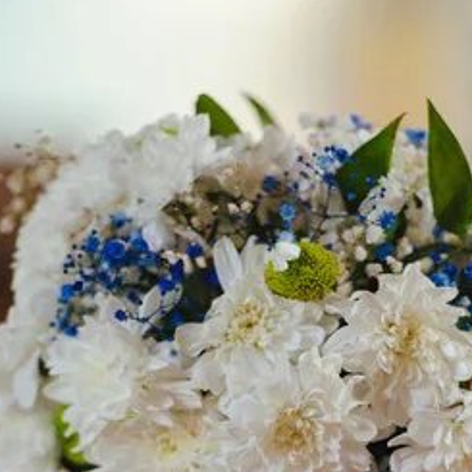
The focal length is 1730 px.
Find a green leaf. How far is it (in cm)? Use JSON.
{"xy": [449, 178], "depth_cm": 76.1}
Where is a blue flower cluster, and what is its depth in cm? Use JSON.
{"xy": [118, 276], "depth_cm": 76.7}
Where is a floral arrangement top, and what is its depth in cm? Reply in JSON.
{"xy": [291, 334], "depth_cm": 72.5}
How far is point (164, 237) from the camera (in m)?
0.751
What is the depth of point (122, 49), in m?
1.086
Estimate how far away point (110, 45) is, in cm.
108.3
